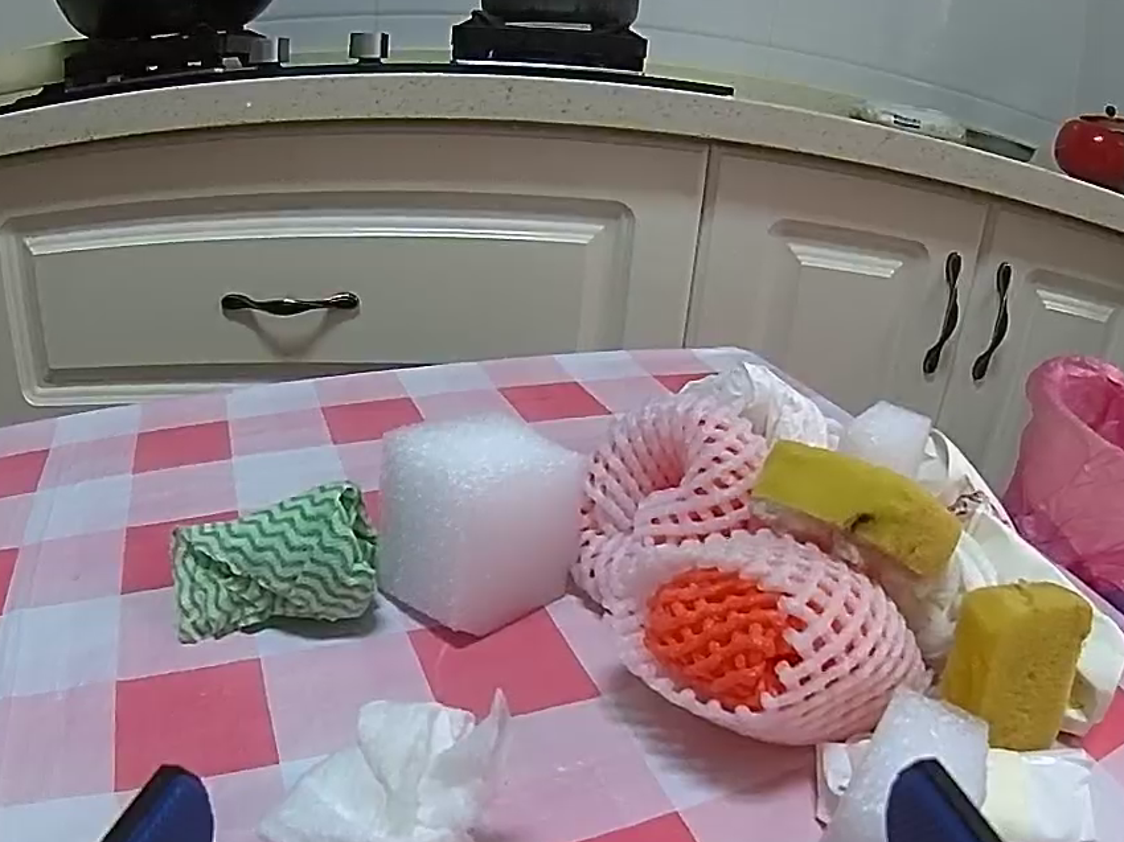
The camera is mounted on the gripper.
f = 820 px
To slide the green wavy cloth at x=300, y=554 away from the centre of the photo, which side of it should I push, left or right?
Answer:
right
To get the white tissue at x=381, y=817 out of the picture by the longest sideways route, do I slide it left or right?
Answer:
right
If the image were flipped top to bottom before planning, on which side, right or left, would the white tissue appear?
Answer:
left
